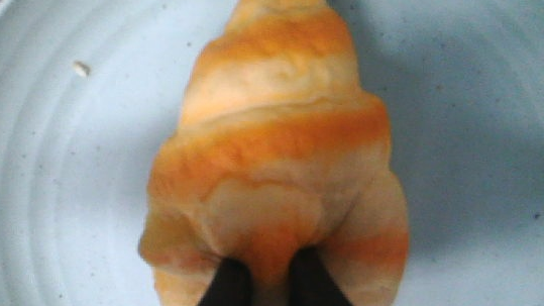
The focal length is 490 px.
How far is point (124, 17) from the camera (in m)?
0.143
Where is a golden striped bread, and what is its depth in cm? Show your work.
Location: (273, 167)
Edges: (140, 249), (389, 131)
Span in the image = √((389 − 140)² + (249 − 131)²) = 276 px
Actual span ≈ 6.8 cm
Depth = focal length × actual span / span in the image = 490 × 6.8 / 276 = 12.1 cm
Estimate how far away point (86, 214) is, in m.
0.155
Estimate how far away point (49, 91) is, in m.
0.145
